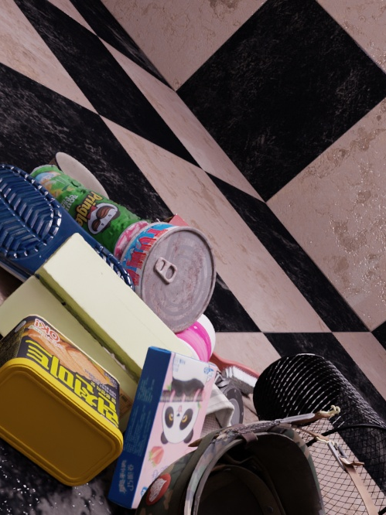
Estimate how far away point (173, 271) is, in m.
0.84
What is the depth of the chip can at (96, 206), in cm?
93.6
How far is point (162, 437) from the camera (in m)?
0.69
